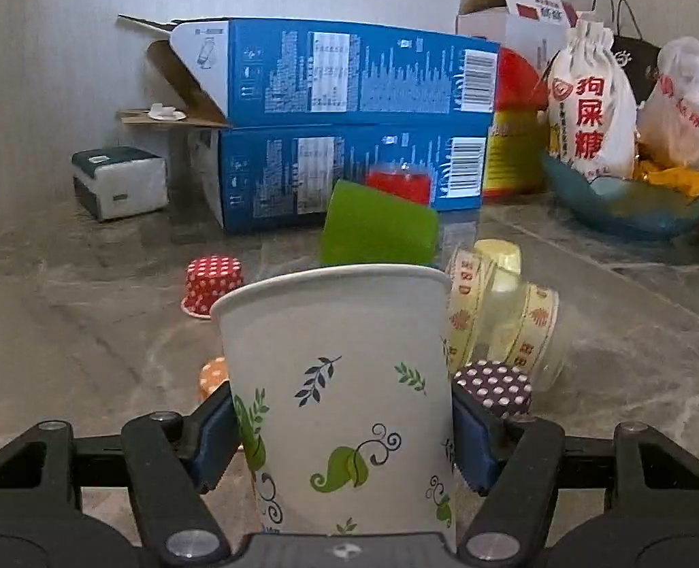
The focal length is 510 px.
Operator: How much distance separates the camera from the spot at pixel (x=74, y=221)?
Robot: 51.9 centimetres
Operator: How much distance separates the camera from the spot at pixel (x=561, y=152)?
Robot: 51.7 centimetres
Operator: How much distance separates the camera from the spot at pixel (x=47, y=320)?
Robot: 31.6 centimetres
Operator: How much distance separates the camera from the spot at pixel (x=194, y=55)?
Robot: 39.7 centimetres
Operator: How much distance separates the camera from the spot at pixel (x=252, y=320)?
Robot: 11.6 centimetres
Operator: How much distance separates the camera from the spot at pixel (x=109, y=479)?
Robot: 9.1 centimetres
